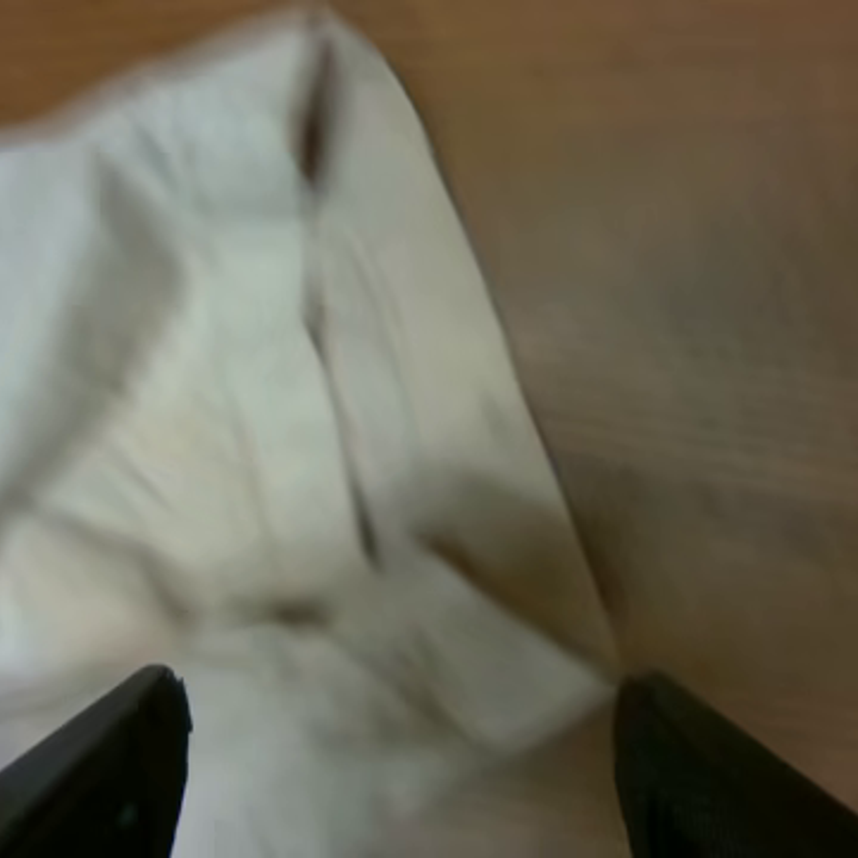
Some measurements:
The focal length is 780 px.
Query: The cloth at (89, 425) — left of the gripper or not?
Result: yes
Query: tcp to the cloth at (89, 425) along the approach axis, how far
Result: About 5.2 in, forward only.
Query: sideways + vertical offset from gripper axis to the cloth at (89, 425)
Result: Move the gripper 3.6 in to the left and 0.8 in down.
